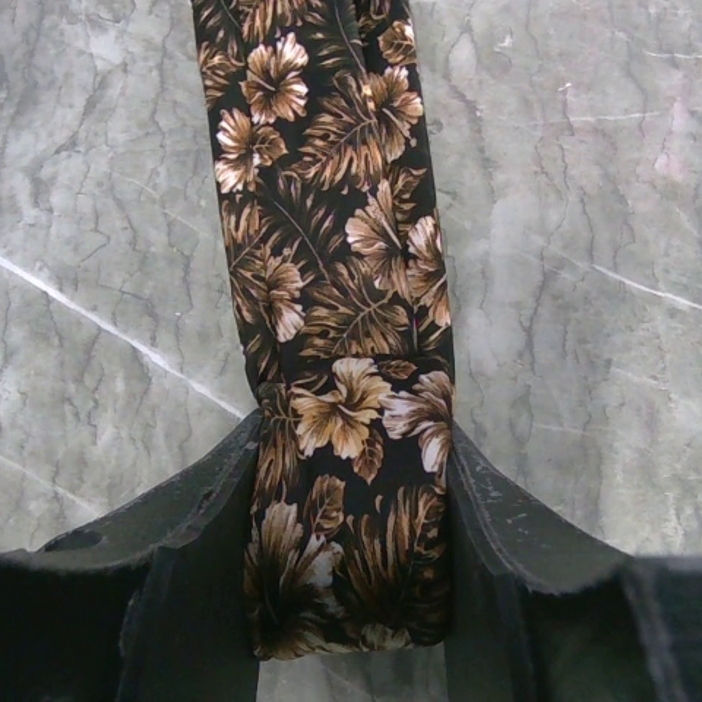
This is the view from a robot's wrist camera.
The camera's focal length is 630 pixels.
The lateral offset of the fabric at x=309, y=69 from the gripper fingertips is 0.016 m to the left.
Counting only the direction the gripper points, the fabric is ahead of the jaw tips by 0.086 m.
